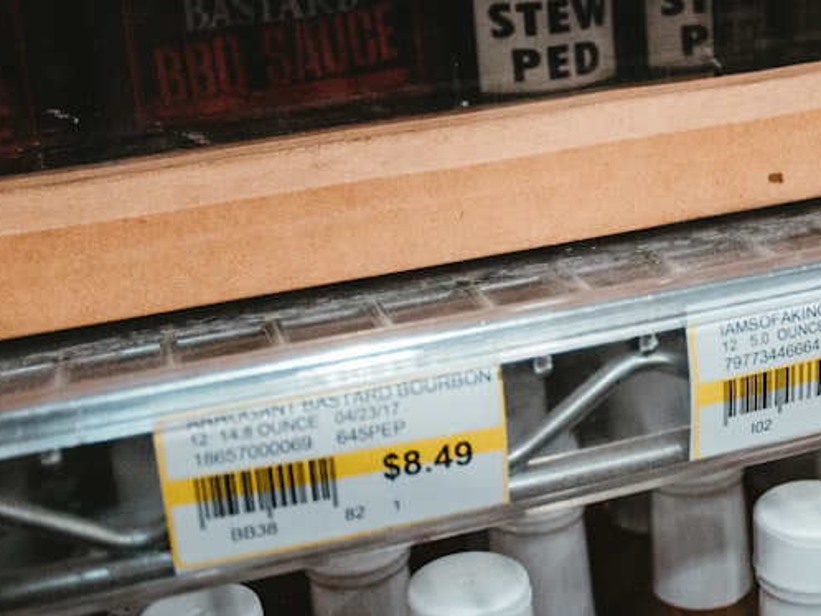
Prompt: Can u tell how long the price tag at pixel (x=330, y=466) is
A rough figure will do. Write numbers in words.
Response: six centimetres

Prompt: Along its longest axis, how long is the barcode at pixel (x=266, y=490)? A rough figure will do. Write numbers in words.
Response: three centimetres

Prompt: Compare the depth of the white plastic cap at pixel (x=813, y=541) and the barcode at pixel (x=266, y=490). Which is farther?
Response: the white plastic cap

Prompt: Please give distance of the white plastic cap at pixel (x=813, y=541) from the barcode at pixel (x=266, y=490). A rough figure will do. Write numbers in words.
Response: twelve centimetres

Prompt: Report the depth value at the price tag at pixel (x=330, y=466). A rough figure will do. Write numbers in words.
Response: thirty-two centimetres

